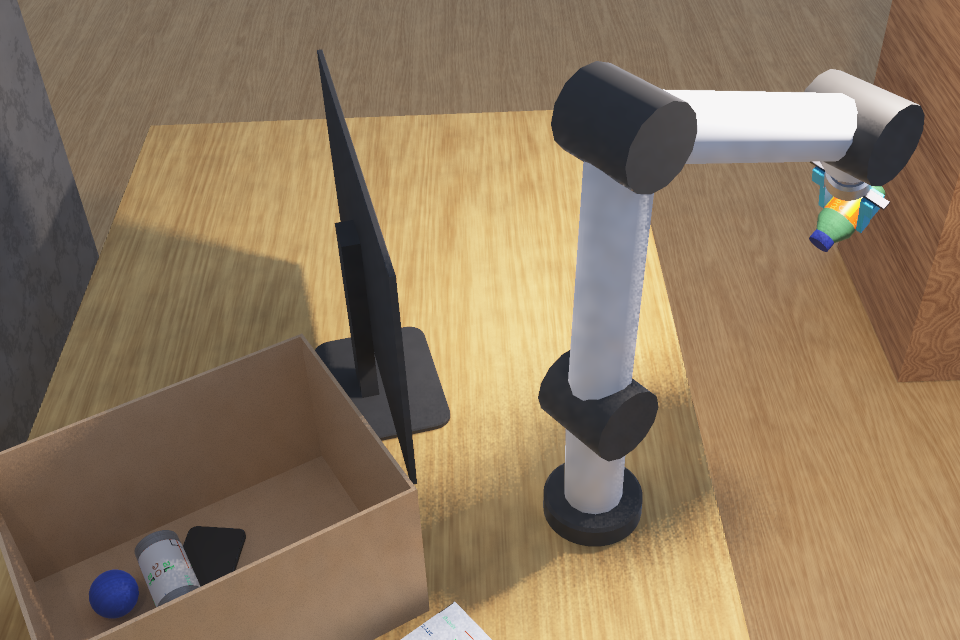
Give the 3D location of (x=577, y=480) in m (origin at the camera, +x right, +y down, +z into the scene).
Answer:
(0.119, 0.196, 1.357)

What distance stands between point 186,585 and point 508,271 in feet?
2.504

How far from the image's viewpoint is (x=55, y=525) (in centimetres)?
133.9

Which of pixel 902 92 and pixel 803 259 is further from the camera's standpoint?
pixel 803 259

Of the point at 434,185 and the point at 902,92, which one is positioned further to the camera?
the point at 902,92

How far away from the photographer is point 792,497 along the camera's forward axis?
2266mm

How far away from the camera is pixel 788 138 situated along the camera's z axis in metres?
1.134

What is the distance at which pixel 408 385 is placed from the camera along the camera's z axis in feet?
5.273

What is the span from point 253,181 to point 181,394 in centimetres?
79.8

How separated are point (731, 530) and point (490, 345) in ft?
2.655

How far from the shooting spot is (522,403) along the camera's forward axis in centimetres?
158.6

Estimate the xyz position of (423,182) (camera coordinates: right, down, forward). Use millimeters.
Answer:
(-103, -251, 2026)

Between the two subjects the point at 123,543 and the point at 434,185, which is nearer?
the point at 123,543

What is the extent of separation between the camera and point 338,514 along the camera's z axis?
4.720ft

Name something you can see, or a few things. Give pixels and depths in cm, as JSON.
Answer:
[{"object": "ball", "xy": [113, 594], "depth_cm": 129.5}]

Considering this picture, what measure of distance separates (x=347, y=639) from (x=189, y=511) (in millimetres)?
309

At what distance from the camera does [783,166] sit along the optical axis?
10.475 feet

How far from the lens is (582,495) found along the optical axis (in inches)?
53.86
